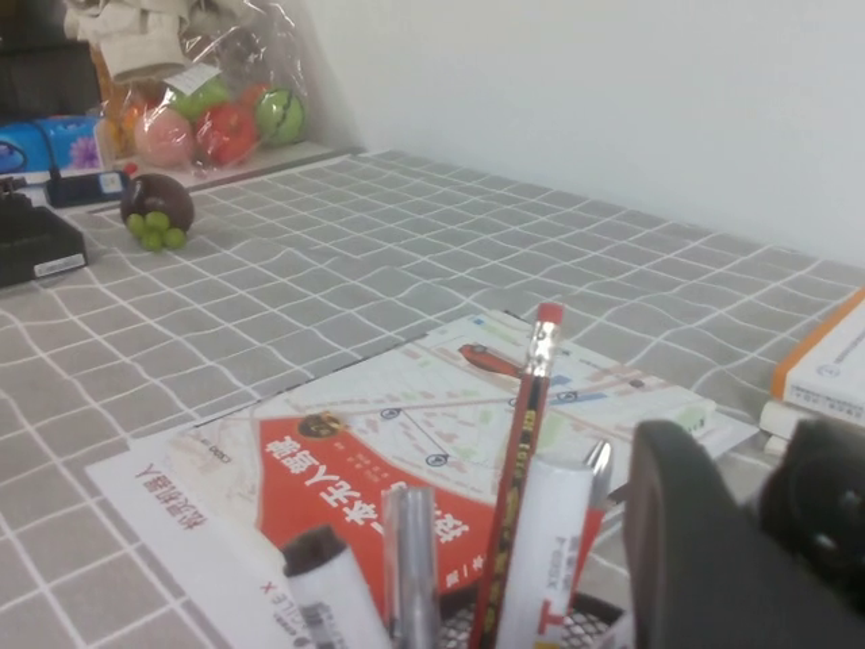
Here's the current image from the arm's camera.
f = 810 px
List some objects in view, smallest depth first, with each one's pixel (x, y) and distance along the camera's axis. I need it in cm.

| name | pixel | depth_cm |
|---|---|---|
| white marker | [330, 590] | 18.0 |
| white marker | [552, 518] | 20.2 |
| clear plastic pen | [414, 614] | 20.3 |
| red pencil | [535, 376] | 21.9 |
| red and white poster | [316, 472] | 40.4 |
| white orange book | [825, 375] | 44.0 |
| black electronic box | [35, 242] | 71.4 |
| green grape bunch | [154, 230] | 75.7 |
| dark purple fruit | [152, 192] | 76.3 |
| blue tissue pack | [73, 139] | 102.4 |
| plastic bag of fruit | [237, 91] | 118.3 |

